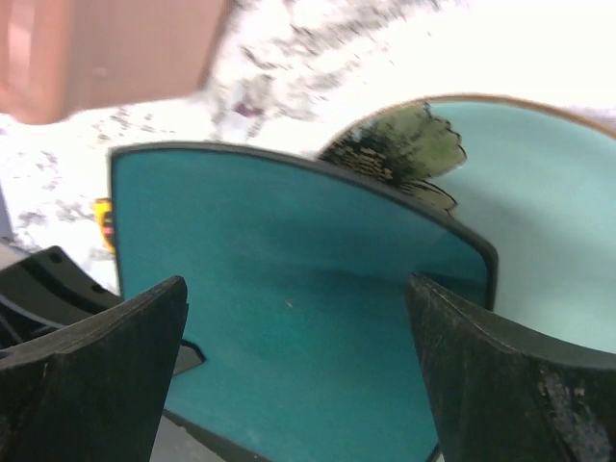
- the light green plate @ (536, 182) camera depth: 6.1 inches.
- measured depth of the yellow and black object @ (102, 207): 14.5 inches.
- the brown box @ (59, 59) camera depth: 6.8 inches.
